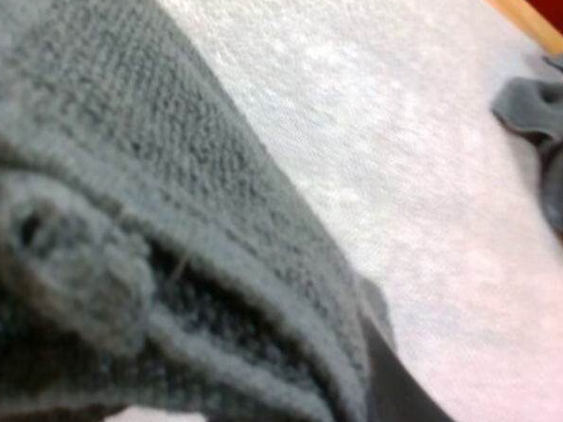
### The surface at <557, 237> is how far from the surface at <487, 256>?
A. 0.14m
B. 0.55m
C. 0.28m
A

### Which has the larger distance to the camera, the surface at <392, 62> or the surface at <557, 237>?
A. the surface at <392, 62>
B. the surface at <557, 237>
B

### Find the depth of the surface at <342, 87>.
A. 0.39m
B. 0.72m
A

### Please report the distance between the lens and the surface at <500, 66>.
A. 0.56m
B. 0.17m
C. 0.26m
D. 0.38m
A

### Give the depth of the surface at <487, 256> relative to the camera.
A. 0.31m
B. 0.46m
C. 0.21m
B

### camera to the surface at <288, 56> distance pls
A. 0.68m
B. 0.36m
B

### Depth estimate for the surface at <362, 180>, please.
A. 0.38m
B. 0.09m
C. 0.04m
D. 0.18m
A

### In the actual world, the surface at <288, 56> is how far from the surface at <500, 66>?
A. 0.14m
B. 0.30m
B

